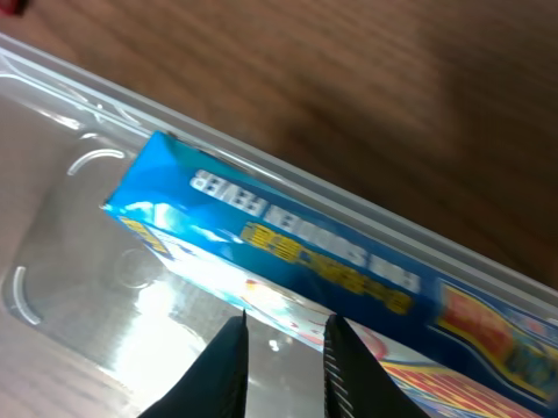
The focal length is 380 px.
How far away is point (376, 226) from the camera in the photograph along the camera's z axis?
0.193 m

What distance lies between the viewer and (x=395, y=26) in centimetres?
20.0

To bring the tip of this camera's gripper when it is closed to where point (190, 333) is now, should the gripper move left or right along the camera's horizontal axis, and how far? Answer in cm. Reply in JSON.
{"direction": "left", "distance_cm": 4.7}

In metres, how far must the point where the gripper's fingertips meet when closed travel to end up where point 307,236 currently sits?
0.029

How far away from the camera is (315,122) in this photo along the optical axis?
199mm

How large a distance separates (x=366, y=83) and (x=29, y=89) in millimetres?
184

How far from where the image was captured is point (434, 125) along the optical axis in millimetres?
196

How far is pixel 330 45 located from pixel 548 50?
0.115 metres

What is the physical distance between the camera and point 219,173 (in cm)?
11.0

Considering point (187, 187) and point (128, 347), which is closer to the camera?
point (187, 187)

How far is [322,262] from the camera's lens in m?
0.100

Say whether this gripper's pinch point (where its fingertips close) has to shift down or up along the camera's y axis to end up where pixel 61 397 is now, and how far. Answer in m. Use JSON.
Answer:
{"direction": "down", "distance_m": 0.064}

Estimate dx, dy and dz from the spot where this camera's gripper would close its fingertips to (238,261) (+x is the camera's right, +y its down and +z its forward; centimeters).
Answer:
(-1.2, -2.0, 0.6)

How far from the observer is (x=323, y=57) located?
0.659 feet

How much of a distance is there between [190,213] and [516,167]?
0.573 ft

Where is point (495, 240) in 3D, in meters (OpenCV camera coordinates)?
(0.112, 0.016, 0.191)

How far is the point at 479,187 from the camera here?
0.634 ft

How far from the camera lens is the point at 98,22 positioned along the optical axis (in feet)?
0.681

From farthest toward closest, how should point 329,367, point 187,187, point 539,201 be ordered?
1. point 539,201
2. point 187,187
3. point 329,367

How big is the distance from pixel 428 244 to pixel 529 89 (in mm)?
98

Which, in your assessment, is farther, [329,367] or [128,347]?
[128,347]

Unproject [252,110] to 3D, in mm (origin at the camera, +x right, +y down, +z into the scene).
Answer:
(-14, -52, 201)

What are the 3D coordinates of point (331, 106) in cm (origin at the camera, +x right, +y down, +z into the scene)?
(2.8, -5.5, 19.9)

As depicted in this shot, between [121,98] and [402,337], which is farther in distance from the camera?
[121,98]

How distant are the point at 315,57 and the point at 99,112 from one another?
0.120 metres

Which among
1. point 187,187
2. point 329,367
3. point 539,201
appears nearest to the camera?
point 329,367

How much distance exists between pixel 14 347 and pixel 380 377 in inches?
8.33
